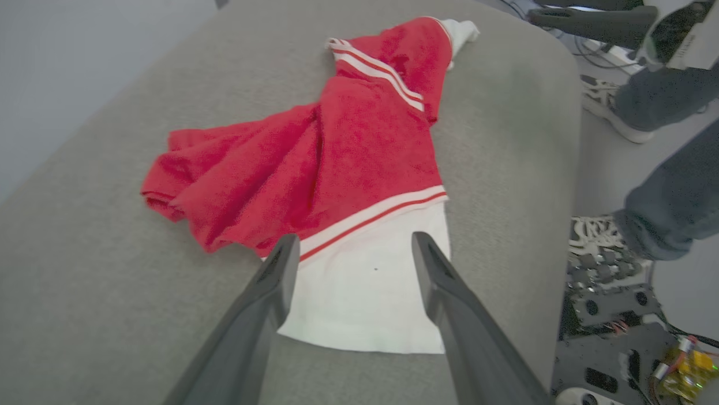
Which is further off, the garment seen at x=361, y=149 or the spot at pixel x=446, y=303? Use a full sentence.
Of the garment seen at x=361, y=149 and the spot at pixel x=446, y=303, the more remote from the camera is the garment seen at x=361, y=149.
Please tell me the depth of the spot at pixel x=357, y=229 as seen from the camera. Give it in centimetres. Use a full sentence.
The camera sees the spot at pixel x=357, y=229 at a depth of 22.8 cm.
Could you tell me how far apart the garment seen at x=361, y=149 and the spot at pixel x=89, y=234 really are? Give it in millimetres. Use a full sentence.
Measured point to point, the garment seen at x=361, y=149 and the spot at pixel x=89, y=234 are 238 mm apart.
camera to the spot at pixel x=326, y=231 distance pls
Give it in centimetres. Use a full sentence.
Relative to the camera, the spot at pixel x=326, y=231 sits at a depth of 22.4 cm.
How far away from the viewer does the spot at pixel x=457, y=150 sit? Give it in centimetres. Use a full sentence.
The estimated depth of the spot at pixel x=457, y=150 from the camera is 28.7 cm.
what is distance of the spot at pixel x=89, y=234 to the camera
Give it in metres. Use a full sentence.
In camera coordinates, the spot at pixel x=89, y=234 has a depth of 0.227 m.
